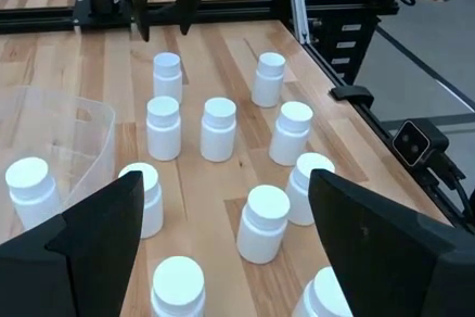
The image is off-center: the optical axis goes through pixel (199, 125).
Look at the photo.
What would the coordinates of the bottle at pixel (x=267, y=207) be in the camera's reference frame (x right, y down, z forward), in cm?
(5.7, 6.9, 29.2)
